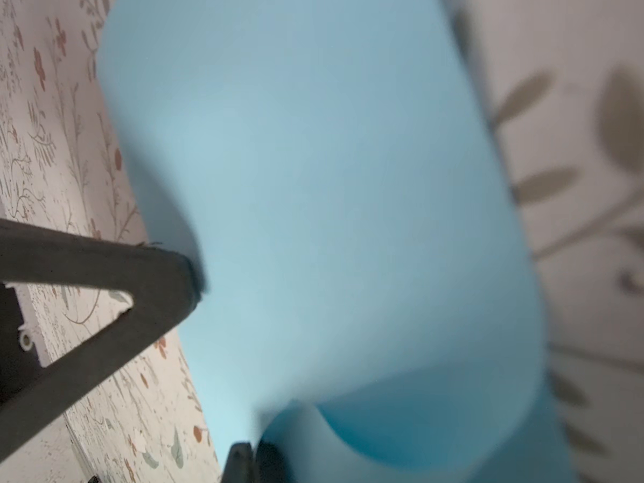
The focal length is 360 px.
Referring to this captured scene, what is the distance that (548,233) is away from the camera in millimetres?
43

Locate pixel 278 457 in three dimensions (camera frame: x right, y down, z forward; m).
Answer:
(-0.011, 0.048, 0.083)

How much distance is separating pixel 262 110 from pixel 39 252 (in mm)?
60

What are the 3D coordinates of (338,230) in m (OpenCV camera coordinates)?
(0.002, -0.002, 0.059)

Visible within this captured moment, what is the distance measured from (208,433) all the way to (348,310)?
0.288ft

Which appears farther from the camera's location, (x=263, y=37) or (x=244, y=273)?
(x=244, y=273)

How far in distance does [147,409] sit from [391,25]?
183mm

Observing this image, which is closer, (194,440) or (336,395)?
(336,395)

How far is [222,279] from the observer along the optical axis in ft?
0.288

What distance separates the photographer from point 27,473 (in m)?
0.508

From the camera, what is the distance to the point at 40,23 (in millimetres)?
137

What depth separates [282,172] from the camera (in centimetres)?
6.4

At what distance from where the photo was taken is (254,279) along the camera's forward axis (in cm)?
7.8

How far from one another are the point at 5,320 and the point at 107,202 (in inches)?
2.25

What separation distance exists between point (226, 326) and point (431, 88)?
7.0cm

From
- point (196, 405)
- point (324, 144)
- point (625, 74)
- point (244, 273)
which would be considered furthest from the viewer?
point (196, 405)

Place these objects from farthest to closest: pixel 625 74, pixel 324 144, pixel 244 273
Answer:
pixel 244 273 → pixel 324 144 → pixel 625 74

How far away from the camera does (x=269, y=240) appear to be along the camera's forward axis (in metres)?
0.071

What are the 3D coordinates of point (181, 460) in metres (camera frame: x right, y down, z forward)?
(-0.062, 0.090, 0.146)

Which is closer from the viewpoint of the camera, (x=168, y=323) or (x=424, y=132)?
(x=424, y=132)

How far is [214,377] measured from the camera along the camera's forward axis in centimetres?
10.5

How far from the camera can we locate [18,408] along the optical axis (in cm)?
7.0
